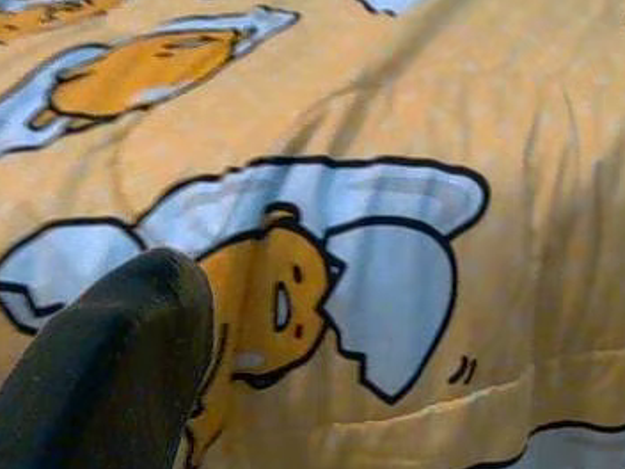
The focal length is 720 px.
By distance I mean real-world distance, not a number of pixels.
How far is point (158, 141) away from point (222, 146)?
0.154ft

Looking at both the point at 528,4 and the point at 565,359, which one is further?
the point at 528,4

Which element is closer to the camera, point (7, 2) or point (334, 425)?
point (334, 425)

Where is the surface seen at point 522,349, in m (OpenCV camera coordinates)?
(0.134, 0.073, 0.449)

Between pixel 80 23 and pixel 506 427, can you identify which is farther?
pixel 80 23

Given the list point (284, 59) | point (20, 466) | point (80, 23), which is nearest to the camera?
point (20, 466)

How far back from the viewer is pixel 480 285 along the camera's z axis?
434mm

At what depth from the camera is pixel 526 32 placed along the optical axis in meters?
0.51

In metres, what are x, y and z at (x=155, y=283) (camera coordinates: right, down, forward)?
(-0.019, 0.006, 0.092)

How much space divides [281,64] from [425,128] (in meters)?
0.14

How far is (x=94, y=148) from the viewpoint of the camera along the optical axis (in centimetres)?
48.8

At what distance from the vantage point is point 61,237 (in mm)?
453

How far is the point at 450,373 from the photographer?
446 millimetres

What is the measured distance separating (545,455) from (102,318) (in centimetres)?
47.0

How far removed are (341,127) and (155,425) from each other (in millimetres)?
381

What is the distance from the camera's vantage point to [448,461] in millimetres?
458

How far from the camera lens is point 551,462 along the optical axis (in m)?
0.49

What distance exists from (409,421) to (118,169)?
9.61 inches

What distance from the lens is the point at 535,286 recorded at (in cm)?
43.7

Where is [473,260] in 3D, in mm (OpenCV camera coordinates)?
(98, 16, 431)

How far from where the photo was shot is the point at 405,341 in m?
0.44

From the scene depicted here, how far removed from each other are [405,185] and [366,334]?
0.308ft

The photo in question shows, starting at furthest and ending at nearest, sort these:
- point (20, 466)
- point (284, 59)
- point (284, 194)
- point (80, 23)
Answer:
1. point (80, 23)
2. point (284, 59)
3. point (284, 194)
4. point (20, 466)
